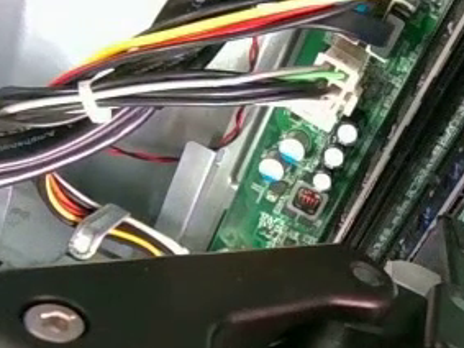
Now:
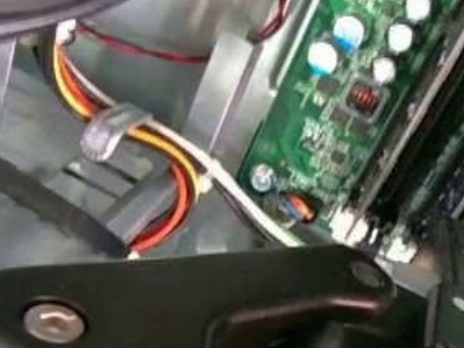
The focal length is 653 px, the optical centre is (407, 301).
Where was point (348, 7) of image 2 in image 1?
[293, 125]
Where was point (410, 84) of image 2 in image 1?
[347, 186]
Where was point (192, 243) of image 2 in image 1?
hidden
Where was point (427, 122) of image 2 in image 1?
[360, 220]
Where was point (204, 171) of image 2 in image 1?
hidden
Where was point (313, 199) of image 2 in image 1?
hidden
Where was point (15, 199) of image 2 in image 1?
hidden
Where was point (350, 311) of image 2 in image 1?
on the gripper
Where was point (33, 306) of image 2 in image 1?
on the gripper
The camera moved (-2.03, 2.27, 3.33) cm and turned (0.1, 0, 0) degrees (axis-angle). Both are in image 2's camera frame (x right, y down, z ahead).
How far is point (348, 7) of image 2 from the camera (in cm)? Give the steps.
Same point in image 1: (293, 125)
Lens distortion: small
With the camera's turn undone = (293, 125) rotated by (-0.1, 0, 0) degrees = (293, 126)
Parallax in y = 126 − 7 = 119 px
Pixels from centre = 126 − 301 = -175 px
Depth = (focal length × move down − pixels from centre × move ahead) / parallax = (653 × 2.27 − (-175) × 3.33) / 119 = (1482.31 − (-582.75)) / 119 = 2065.06 / 119 = 17.4 cm
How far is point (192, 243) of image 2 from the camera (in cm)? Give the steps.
Same point in image 1: hidden, so can't triangulate
Estimated depth ≈ 22.5 cm
